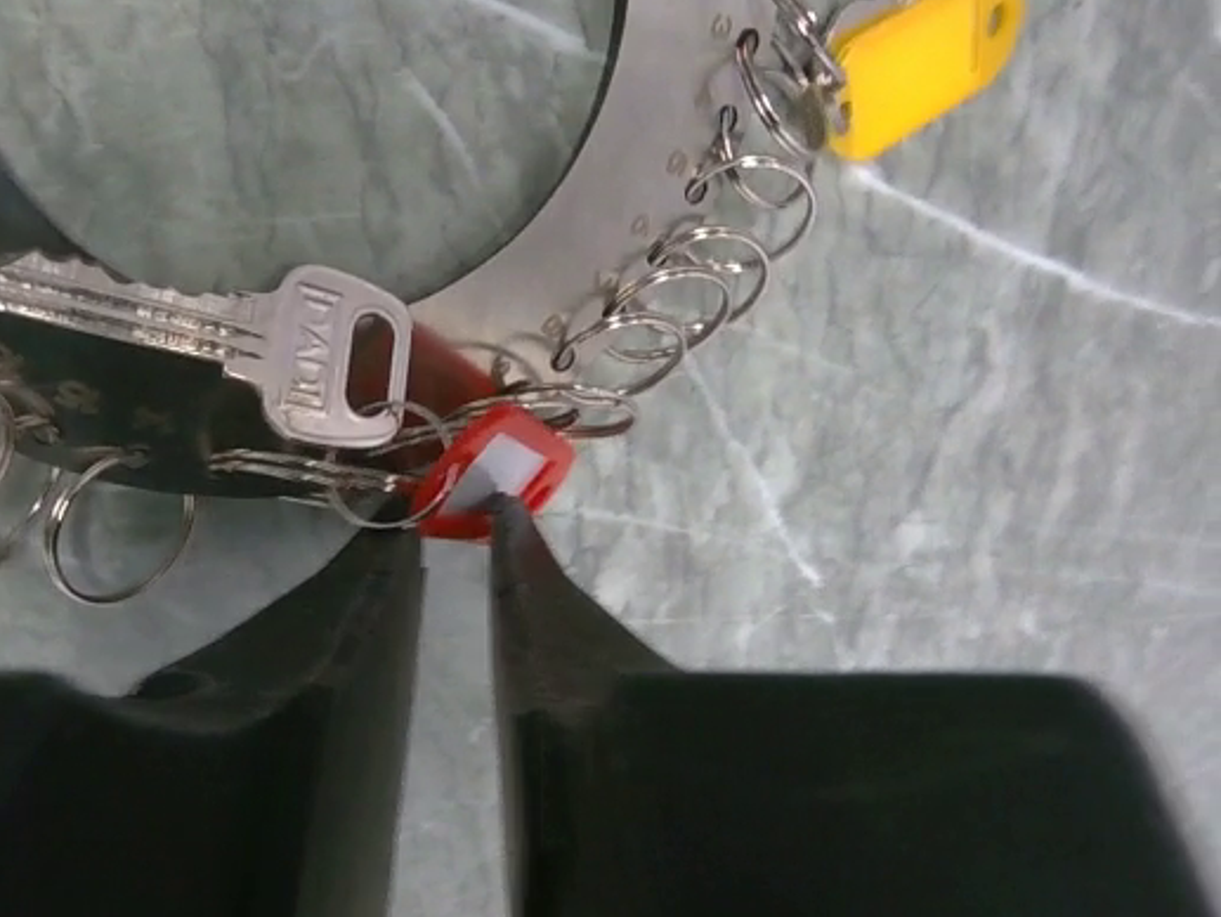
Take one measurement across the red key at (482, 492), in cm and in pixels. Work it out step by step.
Physical span: about 2.2 cm
Edges: (445, 537), (541, 424)
Span in pixels = sqrt((541 - 445)^2 + (537 - 424)^2) = 148 px
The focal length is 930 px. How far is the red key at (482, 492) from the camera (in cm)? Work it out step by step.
Distance = focal length * physical span / span in pixels = 930 * 2.2 / 148 = 13.8 cm
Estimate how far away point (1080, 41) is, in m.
0.180
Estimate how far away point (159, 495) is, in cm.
13.4
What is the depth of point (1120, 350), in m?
0.231
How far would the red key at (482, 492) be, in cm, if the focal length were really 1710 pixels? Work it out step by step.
Distance = focal length * physical span / span in pixels = 1710 * 2.2 / 148 = 25.4 cm
